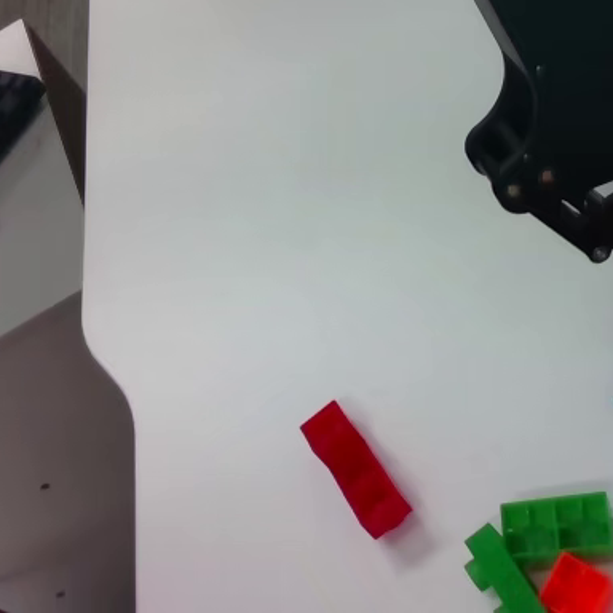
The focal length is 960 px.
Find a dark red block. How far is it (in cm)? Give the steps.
Pixel: (377, 502)
Opposite edges: (337, 481), (374, 456)
Size in the image = √((374 − 337)² + (481 − 456)²) = 45 px
Actual size ≈ 1.4 cm
Depth = focal length × actual size ÷ size in the image = 960 × 1.4 ÷ 45 = 29.9 cm
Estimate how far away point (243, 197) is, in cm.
41.3
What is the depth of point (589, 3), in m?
0.212
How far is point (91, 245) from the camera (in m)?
0.429
